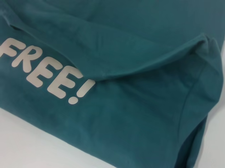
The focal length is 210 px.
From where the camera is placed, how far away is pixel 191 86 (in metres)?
0.288

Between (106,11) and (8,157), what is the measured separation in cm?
27.9

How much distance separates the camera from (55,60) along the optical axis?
13.39 inches

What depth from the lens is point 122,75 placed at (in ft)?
0.952

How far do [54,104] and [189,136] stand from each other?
0.614 feet

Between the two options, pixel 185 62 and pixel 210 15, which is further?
pixel 210 15

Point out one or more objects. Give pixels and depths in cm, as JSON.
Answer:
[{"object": "lettering", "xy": [45, 74], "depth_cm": 32.9}, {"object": "shirt", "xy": [123, 115], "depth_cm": 28.5}]

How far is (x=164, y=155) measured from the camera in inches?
10.06

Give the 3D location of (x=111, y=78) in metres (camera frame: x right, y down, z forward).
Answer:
(-0.004, -0.009, 0.300)

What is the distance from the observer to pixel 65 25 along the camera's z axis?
1.205 feet

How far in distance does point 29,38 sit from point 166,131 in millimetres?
271

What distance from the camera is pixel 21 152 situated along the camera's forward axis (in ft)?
0.919

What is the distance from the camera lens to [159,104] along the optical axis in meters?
0.287

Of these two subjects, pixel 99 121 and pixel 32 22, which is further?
pixel 32 22

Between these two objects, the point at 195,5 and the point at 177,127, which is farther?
the point at 195,5

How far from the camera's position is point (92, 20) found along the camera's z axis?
0.375 m

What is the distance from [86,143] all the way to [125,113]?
0.064 m

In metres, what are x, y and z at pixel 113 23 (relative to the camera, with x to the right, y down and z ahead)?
(-0.002, -0.107, 0.370)
